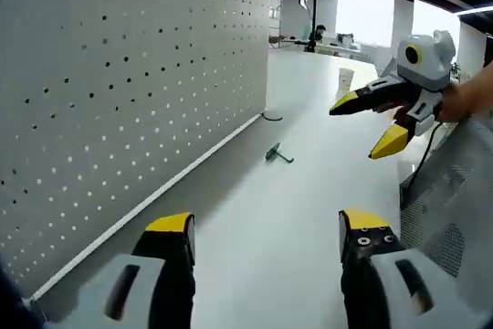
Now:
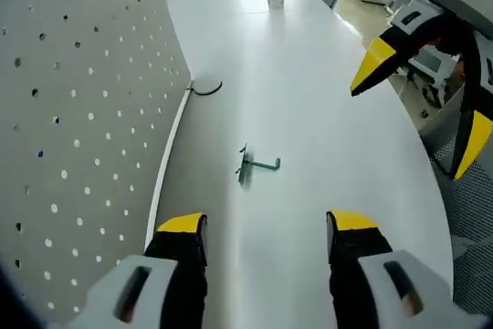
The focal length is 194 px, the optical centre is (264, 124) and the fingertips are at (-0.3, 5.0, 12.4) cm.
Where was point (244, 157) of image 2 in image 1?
[274, 148]
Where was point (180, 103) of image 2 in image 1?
[249, 119]
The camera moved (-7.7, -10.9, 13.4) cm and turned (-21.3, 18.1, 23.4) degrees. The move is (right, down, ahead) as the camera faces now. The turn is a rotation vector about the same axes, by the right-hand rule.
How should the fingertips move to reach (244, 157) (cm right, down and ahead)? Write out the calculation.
Match in image 1: (274, 148)
Lens distortion: small
Without the rotation = (274, 148) rotated by (21.3, -18.1, -23.4) degrees = (206, 83)
Shift in y = 83 - 157 = -74 px
Pixels from centre = 83 - 124 = -41 px
Depth = (focal length * move down - pixels from centre * move ahead) / shift = (194 * (-10.9) - (-41) * 13.4) / (-74) = (-2114.6 - (-549.4)) / (-74) = -1565.2 / (-74) = 21.2 cm
Right of the camera = (x - centre x) * depth / focal length = (244 - 264) * 21.2 / 194 = -2.2 cm
Down from the camera = (y - centre y) * depth / focal length = (157 - 124) * 21.2 / 194 = 3.6 cm
Offset = (right, down, depth) - fingertips = (-2.2, 3.6, 21.2) - (-0.3, 5.0, 12.4) = (-1.9, -1.4, 8.8) cm
Would closing now pinch that exact spot? no
